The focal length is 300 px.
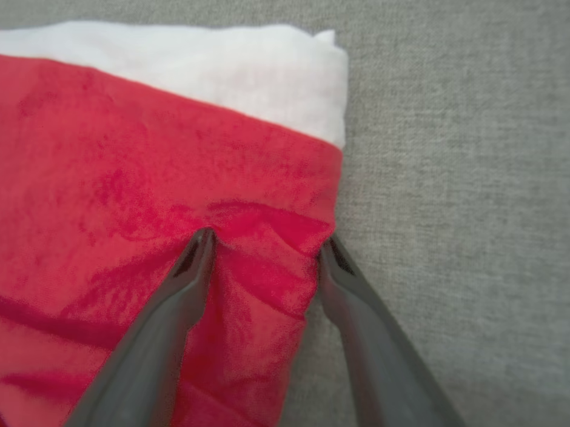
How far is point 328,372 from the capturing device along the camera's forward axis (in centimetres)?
9.0

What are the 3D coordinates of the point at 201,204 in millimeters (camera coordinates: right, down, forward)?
(-30, -3, 106)

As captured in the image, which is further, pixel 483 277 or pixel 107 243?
pixel 107 243

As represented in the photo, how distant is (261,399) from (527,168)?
10.5cm

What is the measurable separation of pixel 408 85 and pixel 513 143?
0.036 metres

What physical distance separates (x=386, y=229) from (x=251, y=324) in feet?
0.167

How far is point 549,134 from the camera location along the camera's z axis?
0.093 meters

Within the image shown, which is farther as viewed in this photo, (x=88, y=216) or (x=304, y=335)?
(x=88, y=216)

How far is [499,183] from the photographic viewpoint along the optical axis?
0.093 metres

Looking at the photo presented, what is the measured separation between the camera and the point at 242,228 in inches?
4.02

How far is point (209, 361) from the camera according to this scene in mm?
95

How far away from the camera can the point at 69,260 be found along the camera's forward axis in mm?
109

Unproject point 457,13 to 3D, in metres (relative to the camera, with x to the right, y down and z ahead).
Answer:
(0.060, -0.070, 0.107)

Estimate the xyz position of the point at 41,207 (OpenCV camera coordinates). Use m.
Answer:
(-0.104, -0.003, 0.116)

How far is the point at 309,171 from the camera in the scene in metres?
0.099

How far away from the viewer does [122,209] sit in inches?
4.52

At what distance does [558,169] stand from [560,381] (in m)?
0.057

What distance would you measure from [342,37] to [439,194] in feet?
0.220

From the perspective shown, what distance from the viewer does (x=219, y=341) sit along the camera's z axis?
0.311ft

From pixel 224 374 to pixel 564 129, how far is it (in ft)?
0.413

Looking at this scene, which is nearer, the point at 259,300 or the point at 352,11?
the point at 259,300
